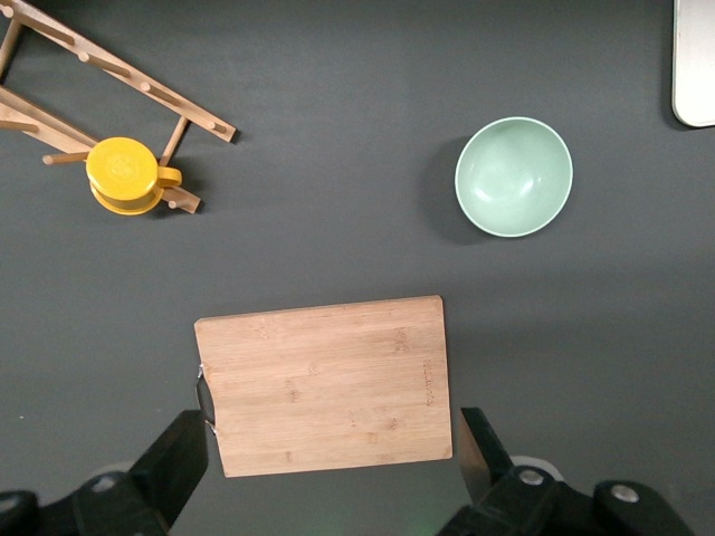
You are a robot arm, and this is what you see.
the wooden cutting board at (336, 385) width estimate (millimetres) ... 323
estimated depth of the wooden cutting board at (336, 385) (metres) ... 0.591
